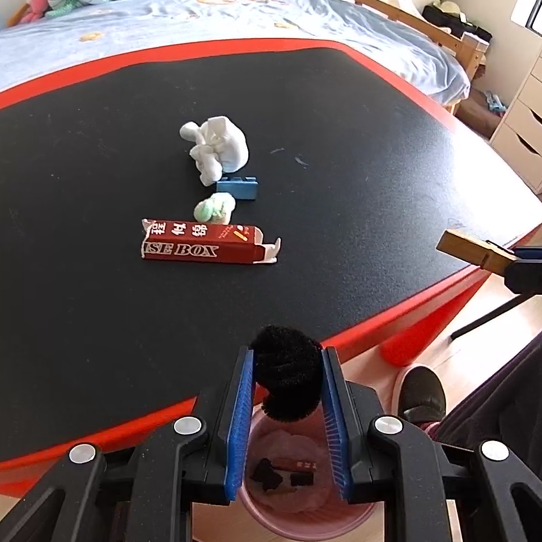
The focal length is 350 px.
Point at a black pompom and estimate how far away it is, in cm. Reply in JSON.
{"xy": [287, 379], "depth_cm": 11.0}
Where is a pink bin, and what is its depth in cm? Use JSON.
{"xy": [301, 517], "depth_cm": 45.8}
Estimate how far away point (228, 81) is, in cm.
38.6
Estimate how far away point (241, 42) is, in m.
0.481
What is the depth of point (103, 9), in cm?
78.8
